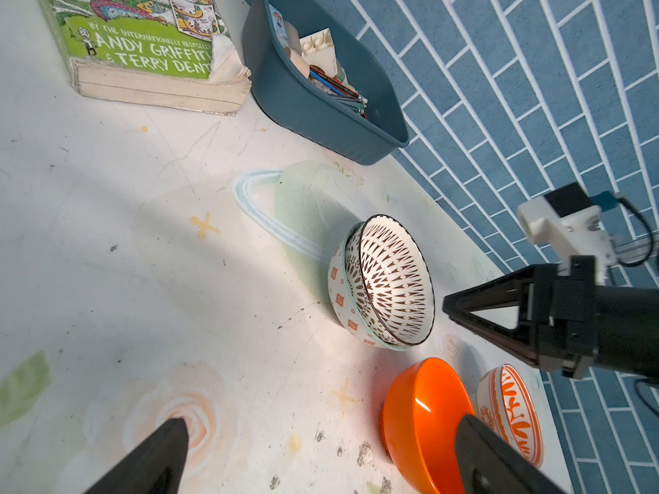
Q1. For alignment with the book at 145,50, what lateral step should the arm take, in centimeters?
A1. Left: 12.7 cm.

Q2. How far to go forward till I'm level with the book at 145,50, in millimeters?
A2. 183 mm.

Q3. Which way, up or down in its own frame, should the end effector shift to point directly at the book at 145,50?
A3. Up.

